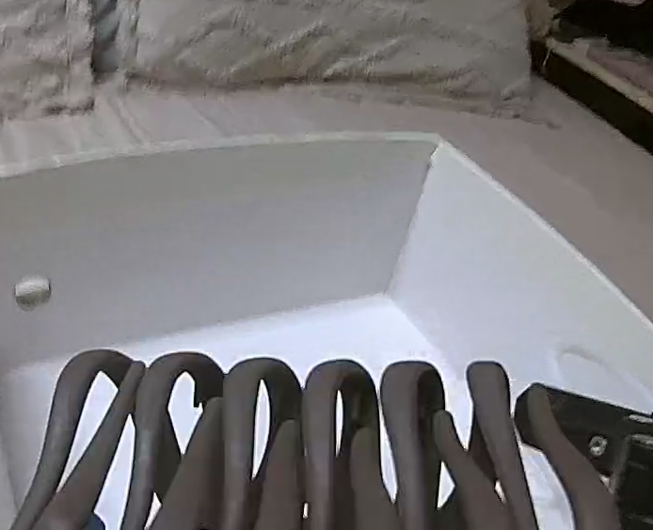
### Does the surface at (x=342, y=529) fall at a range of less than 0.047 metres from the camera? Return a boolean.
false

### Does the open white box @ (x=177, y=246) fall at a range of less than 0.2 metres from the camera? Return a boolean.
false

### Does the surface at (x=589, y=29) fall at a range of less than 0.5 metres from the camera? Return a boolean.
false

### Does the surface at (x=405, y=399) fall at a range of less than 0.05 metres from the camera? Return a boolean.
false

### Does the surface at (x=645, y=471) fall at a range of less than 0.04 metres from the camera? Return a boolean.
false

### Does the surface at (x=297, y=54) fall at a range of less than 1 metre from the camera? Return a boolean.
true

